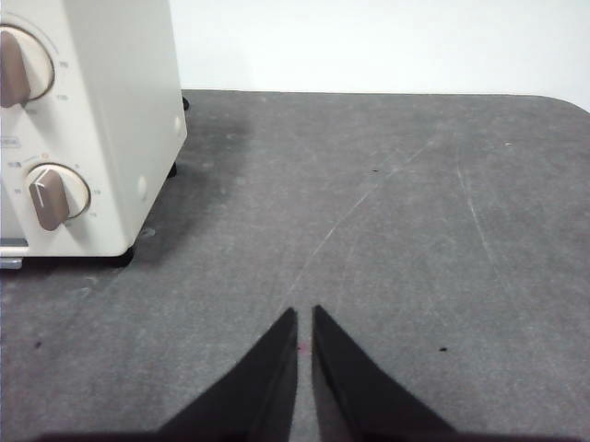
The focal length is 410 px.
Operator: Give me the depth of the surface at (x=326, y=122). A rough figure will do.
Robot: 0.59 meters
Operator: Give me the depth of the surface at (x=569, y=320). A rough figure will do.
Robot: 0.29 meters
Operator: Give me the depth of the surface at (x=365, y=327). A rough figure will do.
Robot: 0.28 meters
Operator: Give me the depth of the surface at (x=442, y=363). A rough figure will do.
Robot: 0.25 meters
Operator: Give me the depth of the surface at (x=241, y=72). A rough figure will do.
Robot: 0.68 meters
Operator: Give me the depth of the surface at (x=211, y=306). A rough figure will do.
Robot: 0.29 meters
